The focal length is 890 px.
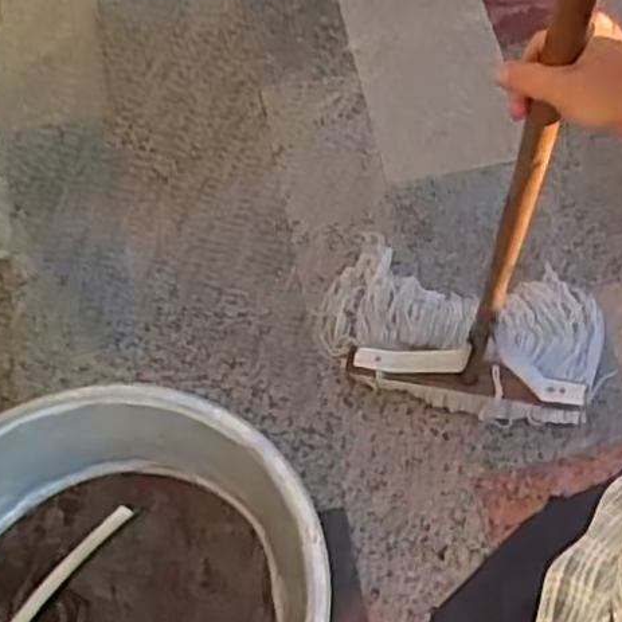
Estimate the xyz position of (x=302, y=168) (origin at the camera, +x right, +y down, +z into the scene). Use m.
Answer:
(-0.012, -0.270, 1.745)

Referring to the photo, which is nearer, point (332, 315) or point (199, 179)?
point (332, 315)

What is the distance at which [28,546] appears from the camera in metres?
1.426

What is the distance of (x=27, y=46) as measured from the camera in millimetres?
1911

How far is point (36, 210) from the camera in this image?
5.597 ft

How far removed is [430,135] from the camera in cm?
173.6

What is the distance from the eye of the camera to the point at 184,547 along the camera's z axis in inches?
54.00

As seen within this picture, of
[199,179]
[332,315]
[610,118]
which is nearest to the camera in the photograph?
[610,118]

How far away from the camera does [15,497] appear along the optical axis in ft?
4.645

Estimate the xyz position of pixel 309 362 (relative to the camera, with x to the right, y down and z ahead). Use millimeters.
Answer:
(-1, 88, 1531)

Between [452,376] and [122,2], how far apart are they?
1.101 metres

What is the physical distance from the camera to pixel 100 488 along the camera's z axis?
145.0 cm

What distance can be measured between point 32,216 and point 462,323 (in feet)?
2.662

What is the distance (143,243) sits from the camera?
1.671 metres

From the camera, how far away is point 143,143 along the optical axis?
178.5 centimetres

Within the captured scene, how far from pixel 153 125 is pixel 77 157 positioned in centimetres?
15.7

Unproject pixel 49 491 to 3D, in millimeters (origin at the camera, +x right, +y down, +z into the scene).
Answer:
(-410, 286, 1443)

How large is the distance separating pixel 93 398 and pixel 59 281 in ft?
1.208

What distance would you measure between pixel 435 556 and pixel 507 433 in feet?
0.786

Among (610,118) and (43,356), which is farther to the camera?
(43,356)

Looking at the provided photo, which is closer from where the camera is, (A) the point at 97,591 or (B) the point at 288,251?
(A) the point at 97,591

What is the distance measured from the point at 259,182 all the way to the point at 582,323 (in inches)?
26.19

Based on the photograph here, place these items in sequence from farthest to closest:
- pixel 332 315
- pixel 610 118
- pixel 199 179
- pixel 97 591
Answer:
pixel 199 179, pixel 332 315, pixel 97 591, pixel 610 118
